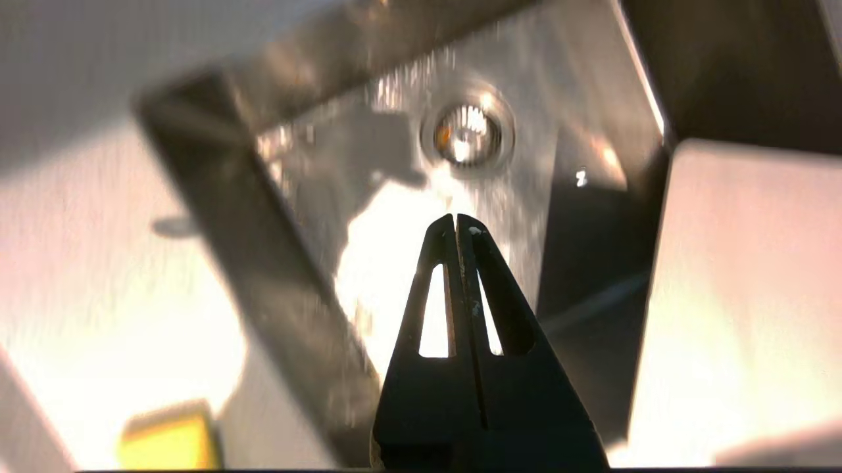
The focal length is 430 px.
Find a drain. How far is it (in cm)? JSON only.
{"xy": [469, 127], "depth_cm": 50.6}
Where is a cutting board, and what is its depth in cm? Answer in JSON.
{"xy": [742, 295], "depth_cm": 33.9}
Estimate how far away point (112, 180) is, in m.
0.281
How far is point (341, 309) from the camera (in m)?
0.502
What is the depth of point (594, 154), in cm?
53.0
